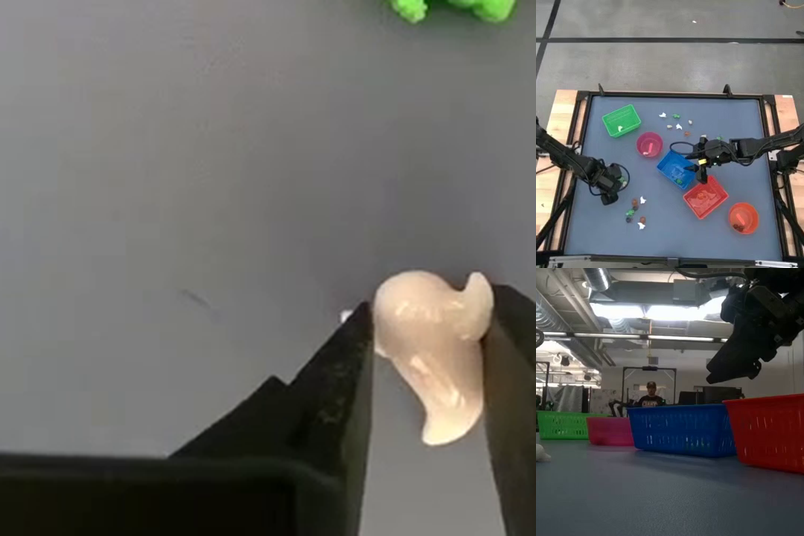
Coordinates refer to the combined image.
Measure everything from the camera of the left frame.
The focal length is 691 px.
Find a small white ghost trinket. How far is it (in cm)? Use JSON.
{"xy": [430, 351], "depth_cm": 10.1}
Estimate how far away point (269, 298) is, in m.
0.112
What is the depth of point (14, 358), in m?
0.116
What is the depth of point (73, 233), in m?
0.110
